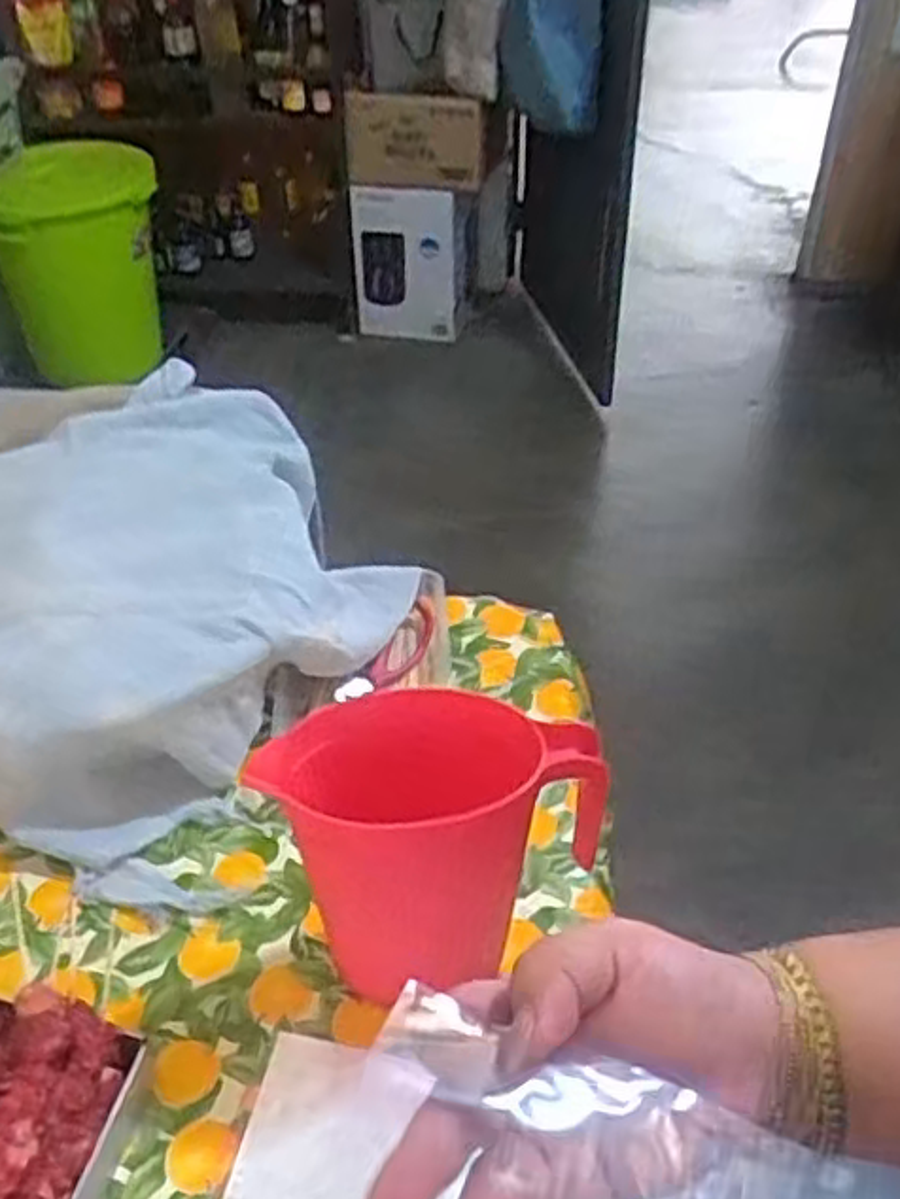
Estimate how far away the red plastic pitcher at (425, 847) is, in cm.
70.9
